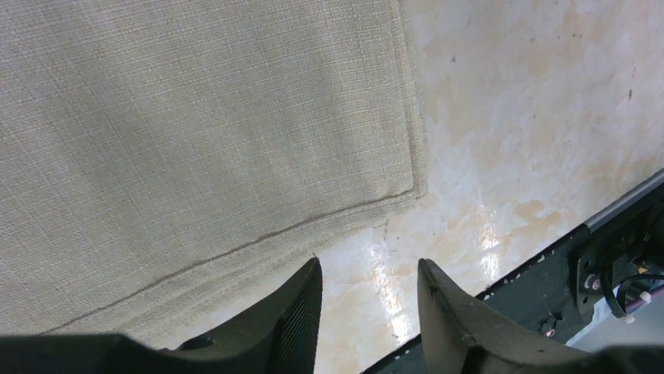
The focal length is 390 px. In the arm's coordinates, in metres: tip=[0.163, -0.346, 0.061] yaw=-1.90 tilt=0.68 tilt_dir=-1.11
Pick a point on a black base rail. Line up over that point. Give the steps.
Black base rail: pixel (615, 247)
Spot straight below the gripper: (320, 224)
Error right in the image ≈ 0.252 m
Error up in the image ≈ -0.070 m
Image right, in the arm's axes = (cos(yaw), sin(yaw)) = (cos(-1.90), sin(-1.90)) = (-0.323, -0.946)
Image up, in the arm's axes = (-sin(yaw), cos(yaw)) = (0.946, -0.323)
Move = error right · image right + error up · image up = 0.252 · (-0.323, -0.946) + (-0.070) · (0.946, -0.323) = (-0.148, -0.216) m
New position = tip + move = (0.163, -0.346) + (-0.148, -0.216) = (0.015, -0.562) m
Distance to move = √((-0.148)² + (-0.216)²) = 0.262 m
Already lined up (within 0.02 m)? 0.262 ≥ 0.02, so no
